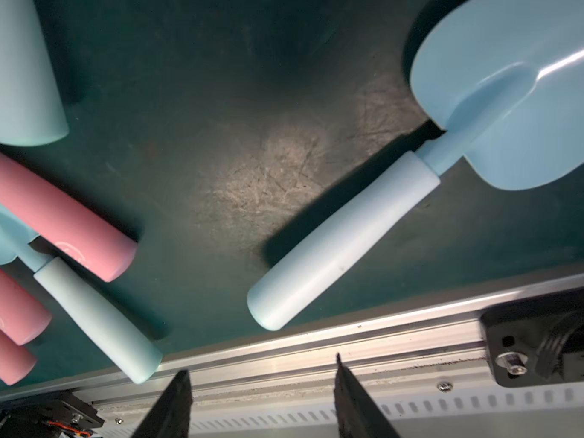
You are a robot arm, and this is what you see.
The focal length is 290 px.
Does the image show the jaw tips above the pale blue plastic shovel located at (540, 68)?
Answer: no
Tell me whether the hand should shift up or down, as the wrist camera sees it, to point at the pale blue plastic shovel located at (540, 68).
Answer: up
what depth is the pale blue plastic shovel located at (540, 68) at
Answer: 9.0 centimetres
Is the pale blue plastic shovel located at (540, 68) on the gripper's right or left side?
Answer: right
